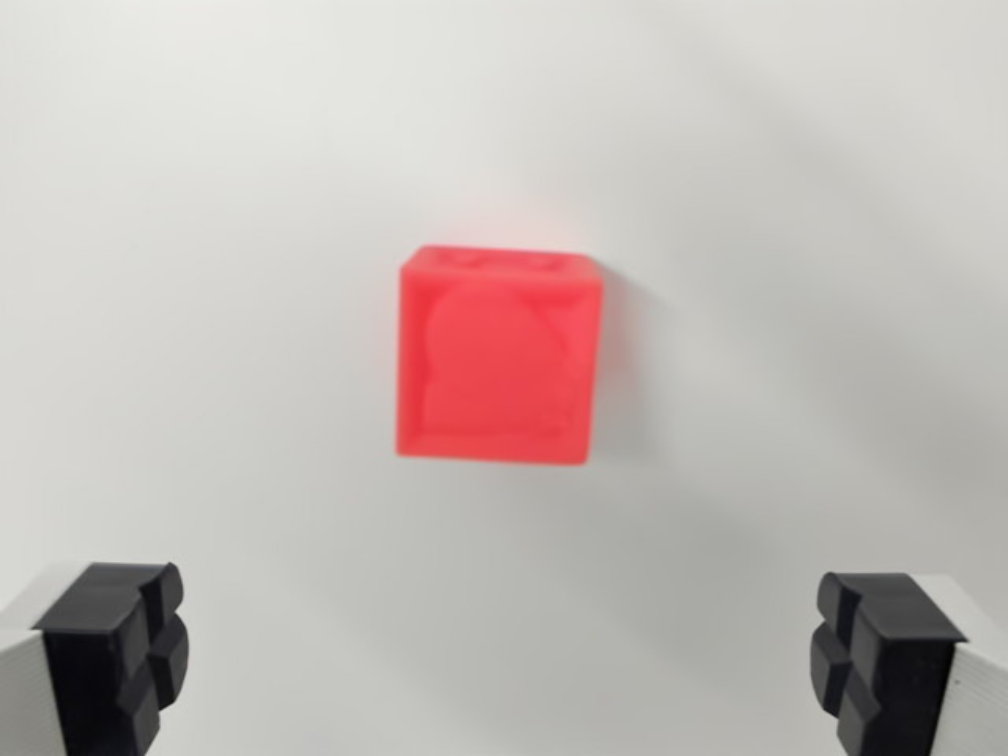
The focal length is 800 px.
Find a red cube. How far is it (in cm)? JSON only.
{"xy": [498, 323], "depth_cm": 21.3}
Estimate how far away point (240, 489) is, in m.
0.282
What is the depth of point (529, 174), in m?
0.254
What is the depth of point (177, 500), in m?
0.282
